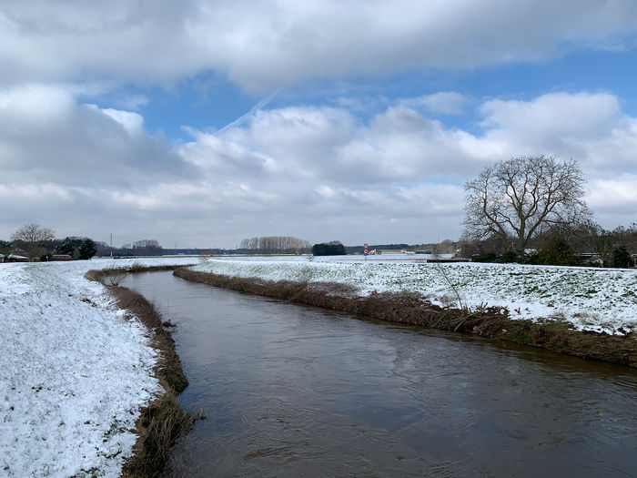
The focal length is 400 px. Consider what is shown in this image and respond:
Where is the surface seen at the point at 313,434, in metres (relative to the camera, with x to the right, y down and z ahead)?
(-0.10, 3.78, 7.66)

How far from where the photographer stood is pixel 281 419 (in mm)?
8312

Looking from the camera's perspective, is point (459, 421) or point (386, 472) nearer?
point (386, 472)

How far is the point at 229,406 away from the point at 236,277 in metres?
32.4

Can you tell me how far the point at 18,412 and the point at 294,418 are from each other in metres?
4.84

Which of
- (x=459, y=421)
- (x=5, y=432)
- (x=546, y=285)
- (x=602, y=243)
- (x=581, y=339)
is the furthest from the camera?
(x=602, y=243)

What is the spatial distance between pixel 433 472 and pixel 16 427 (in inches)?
241

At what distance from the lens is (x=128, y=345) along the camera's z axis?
37.7ft

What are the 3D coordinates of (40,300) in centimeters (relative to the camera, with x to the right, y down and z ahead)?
(-866, 193, 1234)

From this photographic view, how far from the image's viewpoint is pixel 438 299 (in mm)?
20453

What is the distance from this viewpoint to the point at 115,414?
6781 millimetres

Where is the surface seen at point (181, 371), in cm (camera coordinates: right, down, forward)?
(-384, 370, 1111)

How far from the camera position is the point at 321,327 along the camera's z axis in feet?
61.6

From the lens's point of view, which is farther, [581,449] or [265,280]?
[265,280]

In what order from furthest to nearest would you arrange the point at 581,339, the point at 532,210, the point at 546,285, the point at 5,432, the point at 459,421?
the point at 532,210 > the point at 546,285 > the point at 581,339 > the point at 459,421 > the point at 5,432

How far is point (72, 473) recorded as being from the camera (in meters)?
5.03

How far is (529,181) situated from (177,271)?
47.2 meters

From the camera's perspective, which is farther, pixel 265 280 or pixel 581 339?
pixel 265 280

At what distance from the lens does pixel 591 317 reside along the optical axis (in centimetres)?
1441

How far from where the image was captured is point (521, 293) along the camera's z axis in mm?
18172

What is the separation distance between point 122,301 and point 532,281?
66.5 feet

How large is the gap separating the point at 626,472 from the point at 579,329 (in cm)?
864

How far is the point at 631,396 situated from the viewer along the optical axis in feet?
31.7
